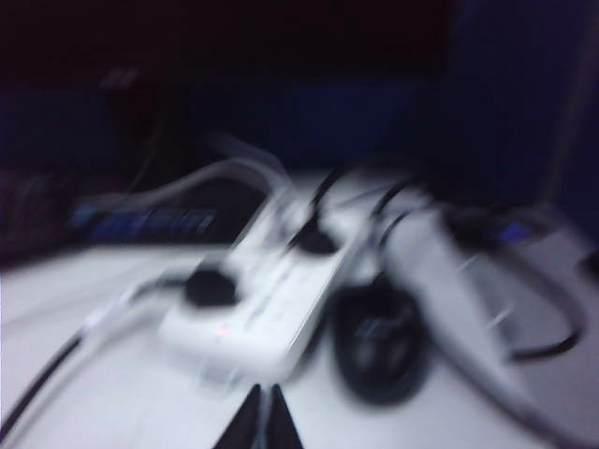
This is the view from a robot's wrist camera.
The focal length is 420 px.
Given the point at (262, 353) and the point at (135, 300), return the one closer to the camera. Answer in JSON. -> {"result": "point at (262, 353)"}
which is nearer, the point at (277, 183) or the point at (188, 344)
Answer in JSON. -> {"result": "point at (188, 344)"}
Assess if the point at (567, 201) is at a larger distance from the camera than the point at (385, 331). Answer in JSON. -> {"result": true}
